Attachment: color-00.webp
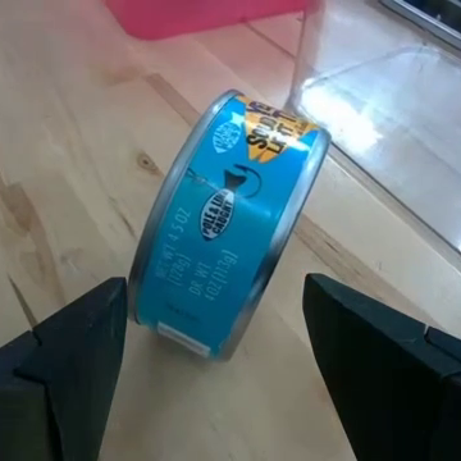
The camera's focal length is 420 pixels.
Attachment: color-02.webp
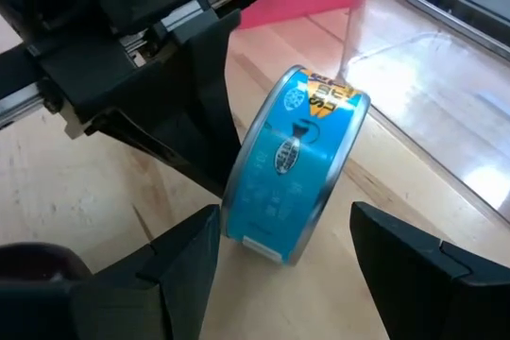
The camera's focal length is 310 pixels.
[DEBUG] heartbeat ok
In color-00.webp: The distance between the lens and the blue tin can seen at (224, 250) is 10.3 cm.
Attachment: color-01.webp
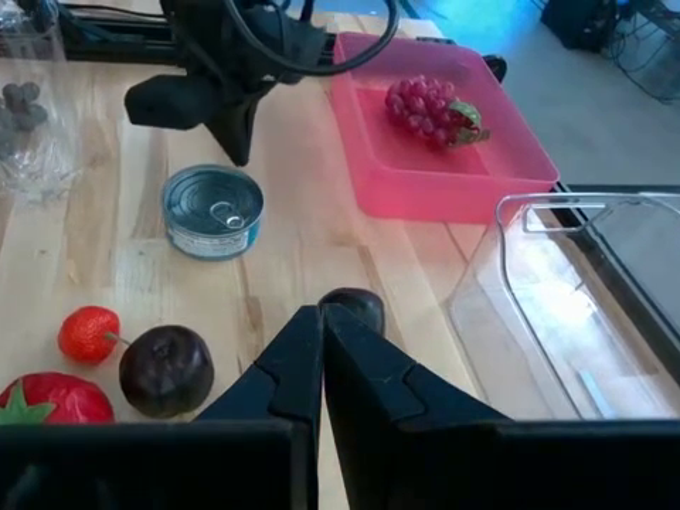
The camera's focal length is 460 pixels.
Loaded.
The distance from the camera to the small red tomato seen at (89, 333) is 29.8 cm.
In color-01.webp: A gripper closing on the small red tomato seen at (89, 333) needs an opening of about 3.6 cm.
